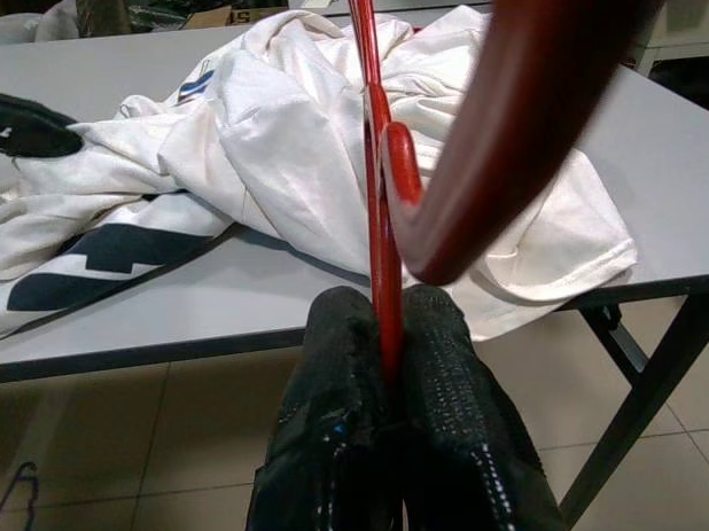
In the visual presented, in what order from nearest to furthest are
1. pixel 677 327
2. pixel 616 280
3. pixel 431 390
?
pixel 431 390, pixel 616 280, pixel 677 327

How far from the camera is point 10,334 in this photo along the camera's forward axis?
0.838 ft

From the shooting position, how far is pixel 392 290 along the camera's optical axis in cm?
7.4

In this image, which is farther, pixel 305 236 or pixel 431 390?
pixel 305 236

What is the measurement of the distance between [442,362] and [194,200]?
262 millimetres

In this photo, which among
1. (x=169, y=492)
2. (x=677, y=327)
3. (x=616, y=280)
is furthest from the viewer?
(x=169, y=492)

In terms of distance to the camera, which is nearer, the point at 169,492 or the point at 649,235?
the point at 649,235

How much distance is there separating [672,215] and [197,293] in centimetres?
31.8

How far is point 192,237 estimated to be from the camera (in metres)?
0.294

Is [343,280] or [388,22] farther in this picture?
[388,22]

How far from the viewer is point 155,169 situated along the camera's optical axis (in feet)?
0.969

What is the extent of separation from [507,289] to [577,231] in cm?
5.8

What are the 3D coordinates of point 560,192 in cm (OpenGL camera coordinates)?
(12.1, 4.3, -27.3)

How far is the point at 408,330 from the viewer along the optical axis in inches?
2.91

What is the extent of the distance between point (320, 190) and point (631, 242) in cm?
18.3

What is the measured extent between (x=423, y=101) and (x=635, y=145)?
0.779 feet

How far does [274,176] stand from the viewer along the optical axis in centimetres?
28.1

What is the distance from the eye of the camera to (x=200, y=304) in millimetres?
269

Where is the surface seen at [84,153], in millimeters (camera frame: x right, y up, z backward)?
(-178, 74, -302)

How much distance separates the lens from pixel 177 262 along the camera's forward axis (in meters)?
0.299

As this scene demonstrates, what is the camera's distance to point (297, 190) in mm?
283

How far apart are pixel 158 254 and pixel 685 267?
1.041 feet

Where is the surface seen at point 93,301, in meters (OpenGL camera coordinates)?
(-0.155, -0.021, -0.273)
